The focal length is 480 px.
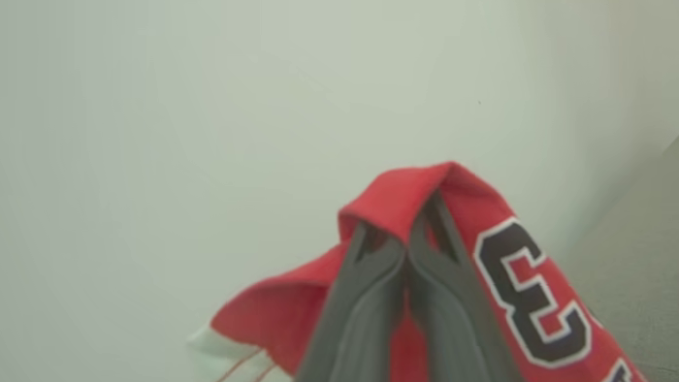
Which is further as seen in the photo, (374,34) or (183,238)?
(374,34)

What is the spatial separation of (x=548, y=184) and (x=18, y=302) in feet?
2.985

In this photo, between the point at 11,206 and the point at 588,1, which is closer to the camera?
the point at 11,206

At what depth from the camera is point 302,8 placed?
0.713m

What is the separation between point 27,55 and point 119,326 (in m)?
0.316

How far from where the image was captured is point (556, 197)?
3.319ft

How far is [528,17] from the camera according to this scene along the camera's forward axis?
987 mm

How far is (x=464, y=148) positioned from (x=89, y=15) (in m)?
0.619

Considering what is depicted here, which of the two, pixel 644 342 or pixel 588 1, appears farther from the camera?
pixel 588 1

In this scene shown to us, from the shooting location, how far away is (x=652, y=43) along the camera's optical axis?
131.0 centimetres

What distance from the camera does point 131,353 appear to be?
1.971ft

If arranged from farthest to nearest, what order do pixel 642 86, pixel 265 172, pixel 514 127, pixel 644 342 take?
1. pixel 642 86
2. pixel 514 127
3. pixel 265 172
4. pixel 644 342

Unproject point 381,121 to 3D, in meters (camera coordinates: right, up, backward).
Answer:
(0.070, 0.114, -0.787)

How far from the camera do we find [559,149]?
1021mm

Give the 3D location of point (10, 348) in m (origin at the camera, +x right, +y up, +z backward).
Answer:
(-0.328, -0.156, -0.542)

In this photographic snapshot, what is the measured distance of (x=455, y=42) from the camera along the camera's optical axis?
87.1 cm

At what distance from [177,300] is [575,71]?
38.42 inches

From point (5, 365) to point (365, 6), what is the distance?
0.649 meters

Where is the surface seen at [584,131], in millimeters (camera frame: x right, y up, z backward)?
(593, 139, -1078)

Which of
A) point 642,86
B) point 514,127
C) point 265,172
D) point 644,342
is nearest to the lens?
point 644,342

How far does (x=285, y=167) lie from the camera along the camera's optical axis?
0.701 metres

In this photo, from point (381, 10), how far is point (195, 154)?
394mm

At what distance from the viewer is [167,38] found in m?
0.620
